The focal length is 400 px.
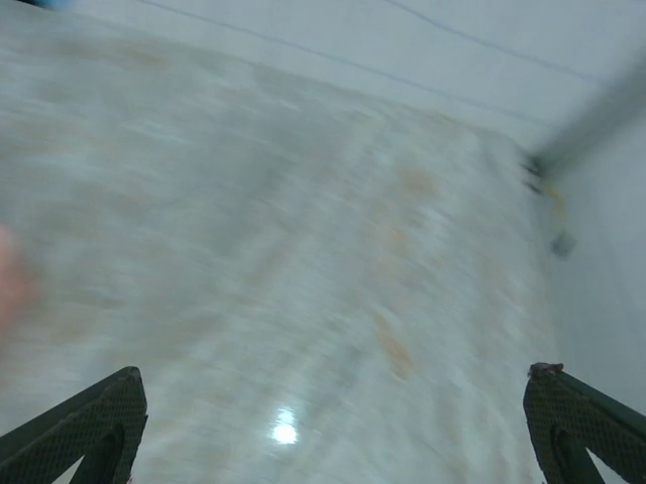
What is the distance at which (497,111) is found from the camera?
484mm

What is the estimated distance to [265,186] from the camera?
37.6 cm

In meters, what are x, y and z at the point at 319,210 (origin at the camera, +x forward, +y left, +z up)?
(0.381, 0.008, 0.032)

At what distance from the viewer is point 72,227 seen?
0.308 m

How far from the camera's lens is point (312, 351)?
31.8 centimetres

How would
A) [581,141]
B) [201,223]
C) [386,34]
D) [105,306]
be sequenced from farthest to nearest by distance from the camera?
[581,141] → [386,34] → [201,223] → [105,306]

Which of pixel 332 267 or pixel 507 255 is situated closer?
pixel 332 267

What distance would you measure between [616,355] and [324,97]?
1.356 feet

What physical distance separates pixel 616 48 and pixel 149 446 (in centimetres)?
55.1

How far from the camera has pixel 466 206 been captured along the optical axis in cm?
43.9

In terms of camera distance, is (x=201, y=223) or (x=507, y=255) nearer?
(x=201, y=223)

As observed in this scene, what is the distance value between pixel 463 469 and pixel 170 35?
49.9 centimetres

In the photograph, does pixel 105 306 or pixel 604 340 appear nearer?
pixel 105 306

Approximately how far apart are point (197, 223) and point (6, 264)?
0.137 metres

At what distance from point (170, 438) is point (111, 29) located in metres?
0.399

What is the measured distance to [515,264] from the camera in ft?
1.380

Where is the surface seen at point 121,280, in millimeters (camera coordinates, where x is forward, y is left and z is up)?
(301, 157, -29)

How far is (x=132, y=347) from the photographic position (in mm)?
283

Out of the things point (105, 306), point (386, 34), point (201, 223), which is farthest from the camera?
point (386, 34)

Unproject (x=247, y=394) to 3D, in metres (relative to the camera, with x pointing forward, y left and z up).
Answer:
(0.290, 0.058, -0.111)

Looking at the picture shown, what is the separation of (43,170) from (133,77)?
131mm

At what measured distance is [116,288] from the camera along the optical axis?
0.297m

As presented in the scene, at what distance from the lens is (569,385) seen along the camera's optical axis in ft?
0.264
